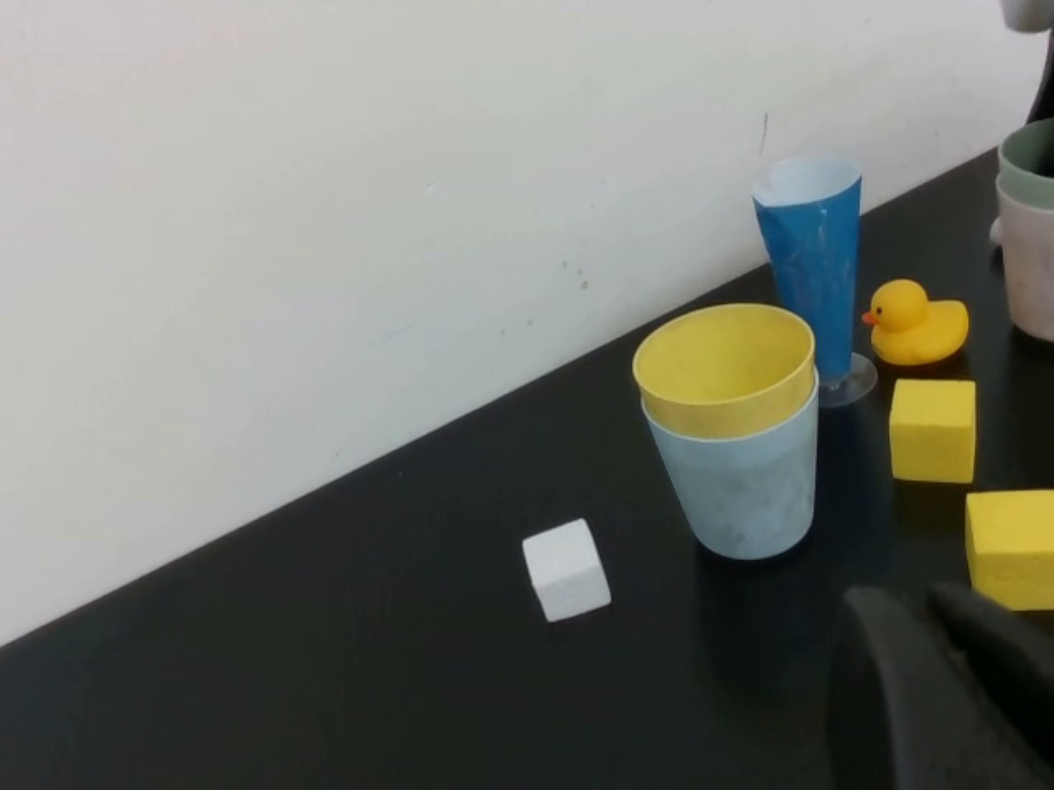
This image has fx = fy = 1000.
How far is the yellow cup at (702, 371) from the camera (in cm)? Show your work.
Actual size ≈ 7.8 cm
Opposite edges: (634, 371), (812, 371)
Size in the image = 812 − 634 = 178 px
Distance = focal length × actual size / size in the image = 1000 × 7.8 / 178 = 43.8 cm
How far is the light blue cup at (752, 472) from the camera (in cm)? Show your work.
Actual size ≈ 6.7 cm
Opposite edges: (673, 486), (816, 462)
Size in the image = √((816 − 673)² + (486 − 462)²) = 145 px
Distance = focal length × actual size / size in the image = 1000 × 6.7 / 145 = 46.2 cm
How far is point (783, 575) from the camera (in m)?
0.48
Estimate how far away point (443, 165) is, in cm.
57.8
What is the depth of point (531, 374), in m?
0.68
